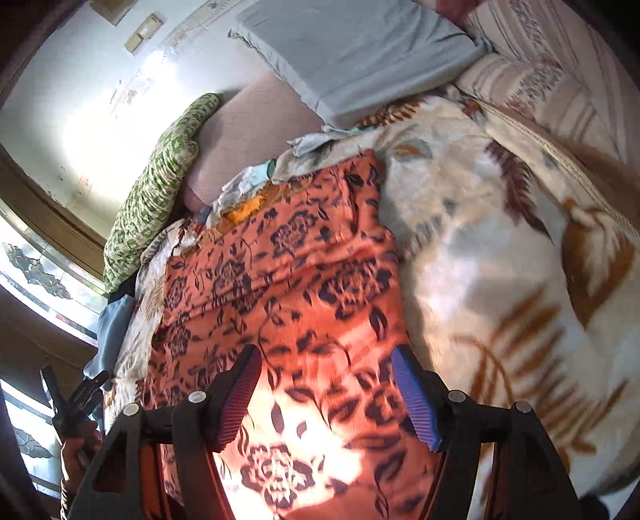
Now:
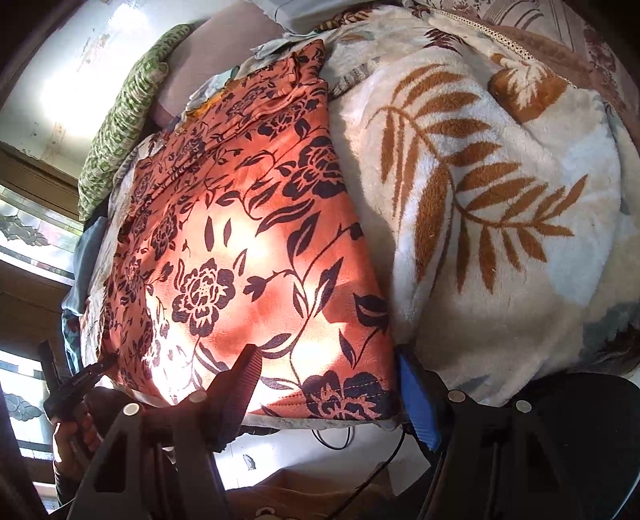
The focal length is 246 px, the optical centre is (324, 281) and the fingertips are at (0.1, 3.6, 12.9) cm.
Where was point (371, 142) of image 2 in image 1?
[458, 374]
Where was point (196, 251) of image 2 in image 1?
[261, 427]
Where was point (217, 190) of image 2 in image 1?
[281, 373]
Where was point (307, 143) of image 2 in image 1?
[386, 348]
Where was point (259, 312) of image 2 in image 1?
[341, 506]
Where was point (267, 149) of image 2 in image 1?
[338, 338]
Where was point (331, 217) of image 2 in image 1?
[416, 456]
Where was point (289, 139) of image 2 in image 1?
[364, 334]
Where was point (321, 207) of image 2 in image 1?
[407, 445]
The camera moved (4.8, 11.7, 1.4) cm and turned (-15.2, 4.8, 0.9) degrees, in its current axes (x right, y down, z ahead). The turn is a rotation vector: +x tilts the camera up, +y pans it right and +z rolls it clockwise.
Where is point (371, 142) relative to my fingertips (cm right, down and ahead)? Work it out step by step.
Match in image 1: (458, 374)
Lens distortion: too large to triangulate
Estimated depth: about 14.6 cm
Right of the camera: about 3.2 cm
Down from the camera: about -9.5 cm
From the fingertips = (right, down, depth) - fingertips = (3.2, -9.5, 14.6) - (0.1, 3.6, 12.9) = (3.1, -13.1, 1.7) cm
Would closing now pinch that exact spot? no
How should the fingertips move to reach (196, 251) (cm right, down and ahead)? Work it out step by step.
Match in image 1: (261, 427)
Lens distortion: too large to triangulate
Estimated depth: about 21.5 cm
Right of the camera: about -12.5 cm
Down from the camera: about -2.9 cm
From the fingertips = (right, down, depth) - fingertips = (-12.5, -2.9, 21.5) - (0.1, 3.6, 12.9) = (-12.6, -6.5, 8.6) cm
Would closing now pinch that exact spot? no
